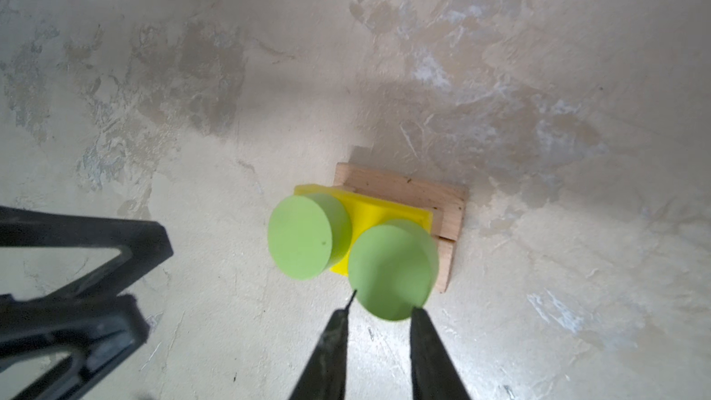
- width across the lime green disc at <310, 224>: 1.3 inches
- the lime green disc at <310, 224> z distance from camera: 4.5 inches
